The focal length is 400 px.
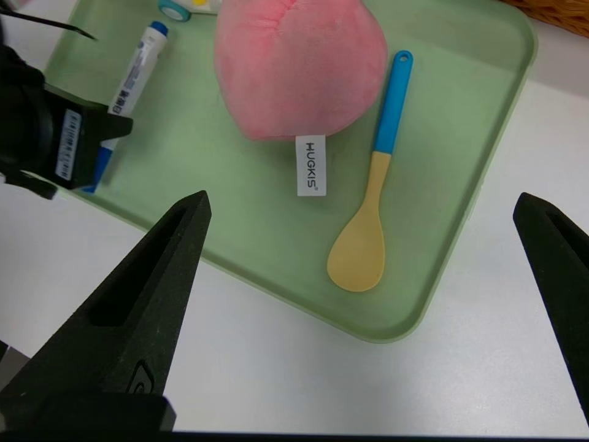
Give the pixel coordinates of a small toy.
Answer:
(179, 9)

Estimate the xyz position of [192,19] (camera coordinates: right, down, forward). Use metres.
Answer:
(-0.088, -0.176, 0.356)

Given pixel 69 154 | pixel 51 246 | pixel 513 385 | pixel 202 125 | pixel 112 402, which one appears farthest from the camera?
pixel 51 246

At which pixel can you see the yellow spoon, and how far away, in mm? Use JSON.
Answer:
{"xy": [369, 202], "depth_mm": 294}

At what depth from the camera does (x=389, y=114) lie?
0.947ft

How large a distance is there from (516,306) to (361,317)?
4.34 inches

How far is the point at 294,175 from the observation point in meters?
0.317

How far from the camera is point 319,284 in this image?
302 mm

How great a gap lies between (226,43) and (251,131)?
2.23 inches

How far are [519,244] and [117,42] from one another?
380 millimetres

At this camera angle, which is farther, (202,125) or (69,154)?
(202,125)

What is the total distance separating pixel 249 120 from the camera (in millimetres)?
268

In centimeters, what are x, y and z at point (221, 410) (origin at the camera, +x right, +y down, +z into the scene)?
(-5.6, 14.6, 31.0)

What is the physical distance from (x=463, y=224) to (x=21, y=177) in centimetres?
28.2

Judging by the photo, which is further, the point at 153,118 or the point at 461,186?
the point at 153,118

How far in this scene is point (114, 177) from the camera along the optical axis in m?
0.356

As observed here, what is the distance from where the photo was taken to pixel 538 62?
0.934 feet

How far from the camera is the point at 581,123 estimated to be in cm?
27.2

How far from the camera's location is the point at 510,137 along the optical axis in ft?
0.929
